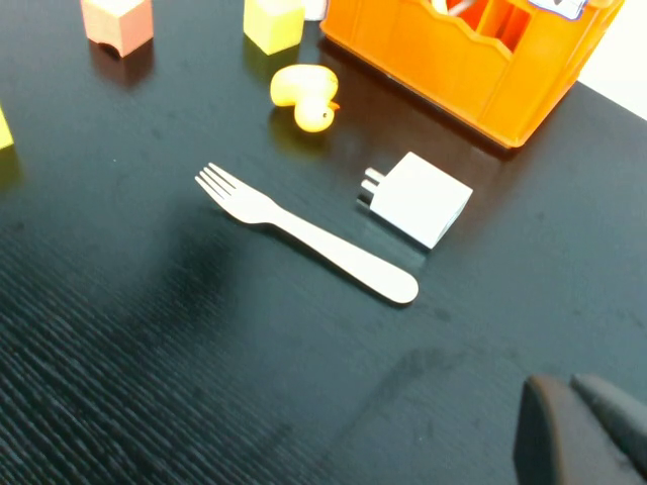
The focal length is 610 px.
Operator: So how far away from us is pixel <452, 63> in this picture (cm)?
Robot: 47.0 cm
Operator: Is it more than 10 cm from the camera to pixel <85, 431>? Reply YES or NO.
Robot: YES
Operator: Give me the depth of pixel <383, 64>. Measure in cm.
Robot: 50.9 cm
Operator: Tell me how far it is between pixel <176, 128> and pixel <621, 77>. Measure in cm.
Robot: 37.9 cm
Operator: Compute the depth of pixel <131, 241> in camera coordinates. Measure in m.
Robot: 0.382 m
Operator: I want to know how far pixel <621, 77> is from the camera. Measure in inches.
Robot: 21.0 in
